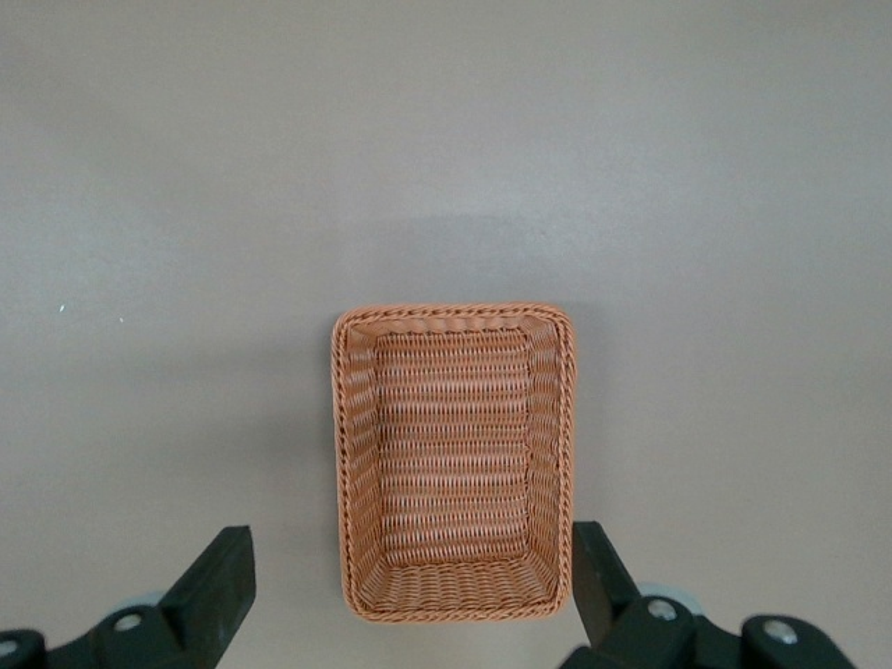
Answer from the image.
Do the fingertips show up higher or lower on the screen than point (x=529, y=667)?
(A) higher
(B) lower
A
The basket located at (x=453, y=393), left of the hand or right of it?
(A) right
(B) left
A
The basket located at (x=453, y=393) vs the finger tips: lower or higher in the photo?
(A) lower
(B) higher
B
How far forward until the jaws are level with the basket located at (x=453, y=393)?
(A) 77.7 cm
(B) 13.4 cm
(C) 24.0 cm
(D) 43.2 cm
D
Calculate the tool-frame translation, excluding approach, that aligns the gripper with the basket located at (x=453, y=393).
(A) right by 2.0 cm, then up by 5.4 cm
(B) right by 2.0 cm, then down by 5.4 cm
B
